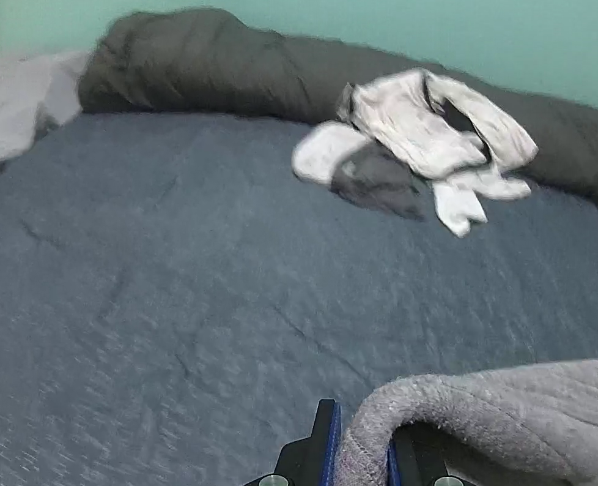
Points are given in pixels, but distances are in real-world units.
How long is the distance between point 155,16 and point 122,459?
953mm

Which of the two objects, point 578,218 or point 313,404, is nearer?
point 313,404

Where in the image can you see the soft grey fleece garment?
(590, 415)

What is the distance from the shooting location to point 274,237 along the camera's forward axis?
0.51 m

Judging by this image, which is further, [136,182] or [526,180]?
[526,180]

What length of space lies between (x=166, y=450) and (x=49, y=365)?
0.518ft

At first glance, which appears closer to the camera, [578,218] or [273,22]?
[578,218]

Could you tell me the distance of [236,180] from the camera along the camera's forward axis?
623 mm

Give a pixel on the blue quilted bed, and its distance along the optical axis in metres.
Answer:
(143, 292), 0.400 metres

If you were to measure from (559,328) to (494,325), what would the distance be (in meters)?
0.12

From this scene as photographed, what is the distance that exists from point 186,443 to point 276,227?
12.81 inches

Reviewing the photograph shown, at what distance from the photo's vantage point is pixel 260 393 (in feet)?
1.04

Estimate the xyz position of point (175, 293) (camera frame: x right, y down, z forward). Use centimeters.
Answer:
(-14.1, 5.2, 40.6)

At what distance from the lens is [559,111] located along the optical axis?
0.85 metres

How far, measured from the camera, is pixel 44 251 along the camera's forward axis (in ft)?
1.44

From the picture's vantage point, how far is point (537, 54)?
2.990 ft

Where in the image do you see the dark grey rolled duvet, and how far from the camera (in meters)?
(211,60), 0.767 meters

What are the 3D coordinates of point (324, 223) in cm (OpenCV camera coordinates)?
(3.7, -2.8, 55.2)

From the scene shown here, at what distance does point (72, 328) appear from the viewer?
0.34m

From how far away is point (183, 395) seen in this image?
0.31m
